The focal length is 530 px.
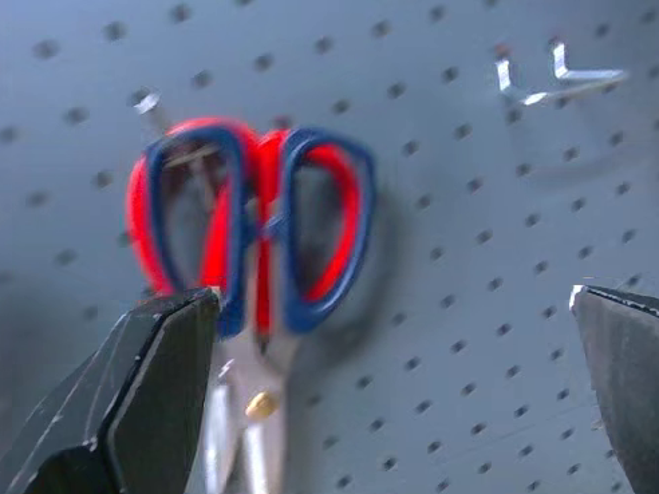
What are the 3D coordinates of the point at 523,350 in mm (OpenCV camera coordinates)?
(96, 51, 257)

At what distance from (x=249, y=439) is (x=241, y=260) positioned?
0.076 m

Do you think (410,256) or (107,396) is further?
(410,256)

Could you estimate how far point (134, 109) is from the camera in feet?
0.659

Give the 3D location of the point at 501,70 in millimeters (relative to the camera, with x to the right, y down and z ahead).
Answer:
(73, -75, 221)

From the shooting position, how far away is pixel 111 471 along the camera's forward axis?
64mm

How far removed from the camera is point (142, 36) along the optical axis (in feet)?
0.644

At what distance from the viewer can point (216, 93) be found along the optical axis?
0.671ft

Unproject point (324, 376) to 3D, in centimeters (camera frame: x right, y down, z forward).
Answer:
(-0.2, 5.9, 24.0)

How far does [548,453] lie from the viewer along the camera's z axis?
0.276 m

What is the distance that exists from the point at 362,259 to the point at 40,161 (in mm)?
125

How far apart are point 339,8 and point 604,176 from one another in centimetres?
14.3

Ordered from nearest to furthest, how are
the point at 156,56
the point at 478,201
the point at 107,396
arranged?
the point at 107,396
the point at 156,56
the point at 478,201

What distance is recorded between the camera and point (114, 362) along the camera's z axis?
7.4 cm

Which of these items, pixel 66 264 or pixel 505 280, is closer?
pixel 66 264

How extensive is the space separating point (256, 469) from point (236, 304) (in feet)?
0.239

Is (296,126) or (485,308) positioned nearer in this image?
(296,126)

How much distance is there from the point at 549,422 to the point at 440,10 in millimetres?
210

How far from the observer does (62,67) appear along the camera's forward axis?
194 millimetres

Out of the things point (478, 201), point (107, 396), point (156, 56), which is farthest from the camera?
point (478, 201)

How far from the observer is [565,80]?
227mm

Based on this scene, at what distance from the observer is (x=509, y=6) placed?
0.708ft

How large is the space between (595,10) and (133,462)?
0.246 m
